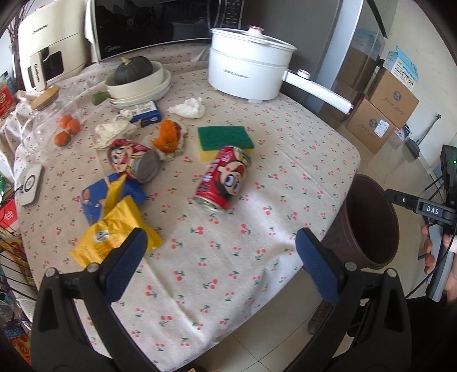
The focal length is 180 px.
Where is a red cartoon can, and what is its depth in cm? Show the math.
Position in the image: (221, 178)
Edge pixels: (208, 168), (241, 189)
Size in the image = sqrt((241 - 208)**2 + (189 - 168)**2) = 39 px
Actual size ~ 5.1 cm
Depth = focal length * actual size / size in the image = 180 * 5.1 / 39 = 23.5 cm
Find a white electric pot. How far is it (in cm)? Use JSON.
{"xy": [248, 71], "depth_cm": 35.9}
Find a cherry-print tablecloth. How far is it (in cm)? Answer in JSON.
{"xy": [228, 271], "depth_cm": 20.4}
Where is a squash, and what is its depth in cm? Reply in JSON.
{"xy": [134, 69], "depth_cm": 30.9}
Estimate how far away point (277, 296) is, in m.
0.45
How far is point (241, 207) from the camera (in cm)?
26.0
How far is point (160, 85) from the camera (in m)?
0.34
